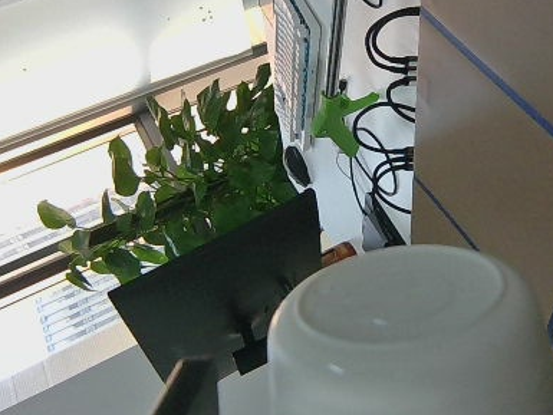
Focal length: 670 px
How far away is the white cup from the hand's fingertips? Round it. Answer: 3 cm.
